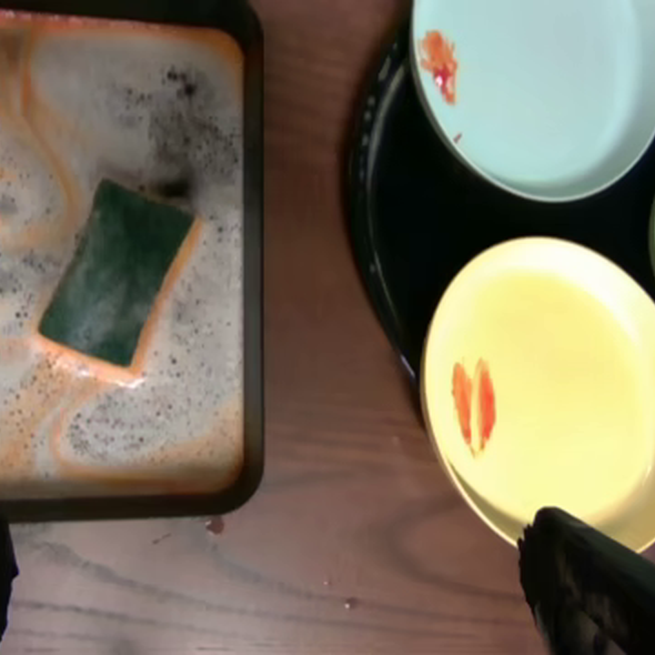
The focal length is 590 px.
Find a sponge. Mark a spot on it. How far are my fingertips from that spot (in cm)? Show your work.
Where the fingertips would meet: pixel (262, 538), depth ≈ 9.5 cm
Sponge: pixel (128, 262), depth ≈ 29.5 cm
Forward = object depth − fingertip depth = 29.5 − 9.5 = 20.0 cm
Right of the fingertips ≈ -6.9 cm
Down from the fingertips ≈ -6.7 cm
Distance = √(forward² + right² + down²) = √(20.0² + (-6.9)² + (-6.7)²) = 22.2 cm
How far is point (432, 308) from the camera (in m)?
0.353
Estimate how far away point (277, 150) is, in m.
0.346
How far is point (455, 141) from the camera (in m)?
0.348
